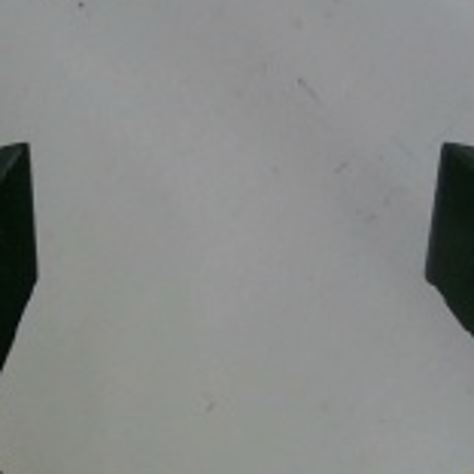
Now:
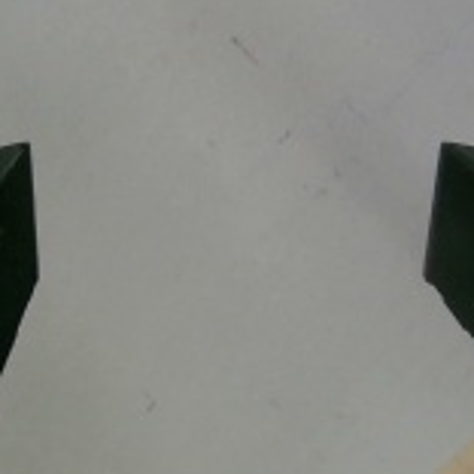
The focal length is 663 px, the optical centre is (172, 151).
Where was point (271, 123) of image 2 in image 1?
[330, 154]
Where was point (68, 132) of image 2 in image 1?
[147, 154]
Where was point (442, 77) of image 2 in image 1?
out of view
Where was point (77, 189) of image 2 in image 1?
[153, 206]
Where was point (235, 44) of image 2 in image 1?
[300, 84]
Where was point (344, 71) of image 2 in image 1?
[395, 112]
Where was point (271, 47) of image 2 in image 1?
[332, 88]
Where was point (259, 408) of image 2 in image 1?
[309, 412]
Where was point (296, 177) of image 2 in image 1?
[349, 203]
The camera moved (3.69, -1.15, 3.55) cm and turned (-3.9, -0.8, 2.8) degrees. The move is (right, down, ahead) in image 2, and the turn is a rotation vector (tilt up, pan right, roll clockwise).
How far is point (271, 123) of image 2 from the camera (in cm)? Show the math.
Same point in image 1: (330, 154)
Lens distortion: small
Without the rotation = (330, 154) rotated by (3.9, 0.8, -2.8) degrees = (339, 101)
Disparity in x = 339 − 271 = 68 px
Pixels from centre = 339 − 172 = 167 px
Depth = (focal length × move right − pixels from centre × move ahead) / disparity = (663 × 3.69 − 167 × 3.55) / 68 = (2446.47 − 592.85) / 68 = 1853.62 / 68 = 27.3 cm
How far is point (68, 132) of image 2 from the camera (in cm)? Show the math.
Same point in image 1: (147, 154)
Lens distortion: small
Without the rotation = (147, 154) rotated by (3.9, 0.8, -2.8) degrees = (155, 110)
Disparity in x = 155 − 68 = 87 px
Pixels from centre = 155 − 172 = -17 px
Depth = (focal length × move right − pixels from centre × move ahead) / disparity = (663 × 3.69 − (-17) × 3.55) / 87 = (2446.47 − (-60.35)) / 87 = 2506.82 / 87 = 28.8 cm
